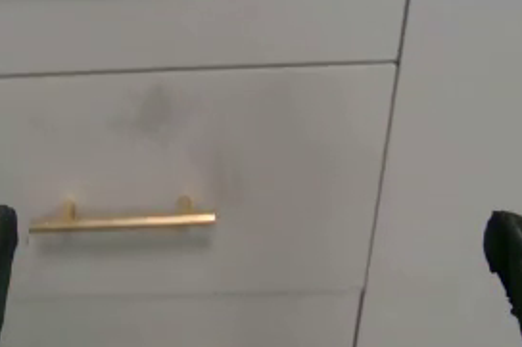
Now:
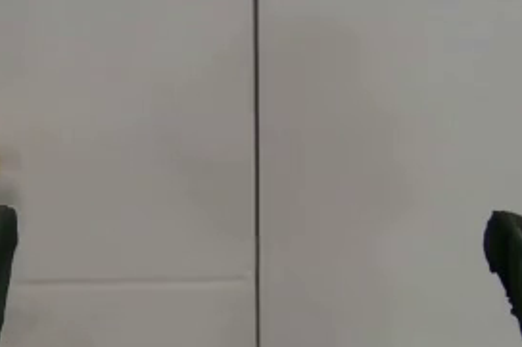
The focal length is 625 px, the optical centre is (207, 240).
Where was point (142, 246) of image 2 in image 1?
[314, 9]
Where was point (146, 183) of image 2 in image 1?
out of view
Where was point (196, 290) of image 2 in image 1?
[351, 67]
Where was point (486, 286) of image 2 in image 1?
out of view
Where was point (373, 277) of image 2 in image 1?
[515, 51]
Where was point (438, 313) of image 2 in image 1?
out of view
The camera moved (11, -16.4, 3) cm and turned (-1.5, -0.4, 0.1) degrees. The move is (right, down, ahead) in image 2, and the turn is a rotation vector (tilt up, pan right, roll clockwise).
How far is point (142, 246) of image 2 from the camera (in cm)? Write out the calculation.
In image 1: (314, 9)
Lens distortion: small
With the camera's turn undone = (314, 9) rotated by (1.5, 0.4, -0.1) degrees = (319, -10)
Disparity in y = -10 − 246 = -256 px
Pixels from centre = -10 − 240 = -250 px
Depth = (focal length × move down − pixels from centre × move ahead) / disparity = (625 × (-16.4) − (-250) × 3) / (-256) = (-10250 − (-750)) / (-256) = -9500 / (-256) = 37.1 cm
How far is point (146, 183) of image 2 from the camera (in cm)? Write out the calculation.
In image 1: out of view, so can't triangulate
Depth by eye ≈ 33.3 cm
